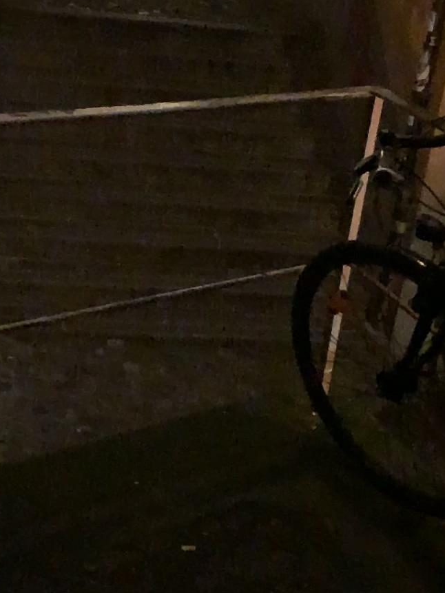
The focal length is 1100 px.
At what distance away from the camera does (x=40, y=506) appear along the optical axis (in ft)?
8.13

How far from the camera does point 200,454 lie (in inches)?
108

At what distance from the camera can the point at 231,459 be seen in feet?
8.99

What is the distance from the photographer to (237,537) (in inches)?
96.8
